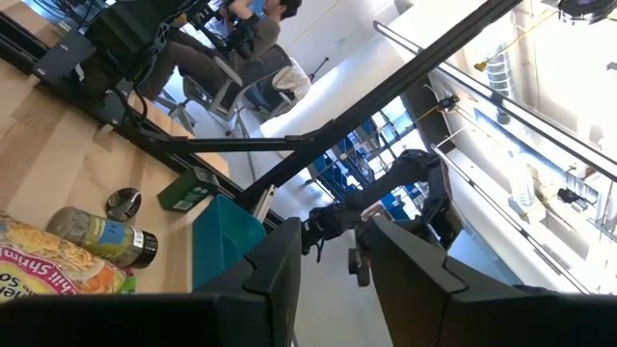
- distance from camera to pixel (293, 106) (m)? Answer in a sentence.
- From the viewpoint of this photo, pixel (293, 106) is 3.566 m away.
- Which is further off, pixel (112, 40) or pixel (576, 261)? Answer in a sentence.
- Of the pair pixel (112, 40) and pixel (576, 261), the one farther out is pixel (576, 261).
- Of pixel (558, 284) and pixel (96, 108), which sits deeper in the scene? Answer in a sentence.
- Of pixel (558, 284) and pixel (96, 108), the camera is farther from pixel (558, 284).
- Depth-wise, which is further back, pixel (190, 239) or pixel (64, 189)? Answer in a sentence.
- Out of pixel (190, 239) and pixel (64, 189), the one further from the camera is pixel (190, 239).
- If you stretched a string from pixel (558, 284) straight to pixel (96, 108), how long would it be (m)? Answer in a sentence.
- The actual distance between pixel (558, 284) and pixel (96, 108) is close to 4.837 m.
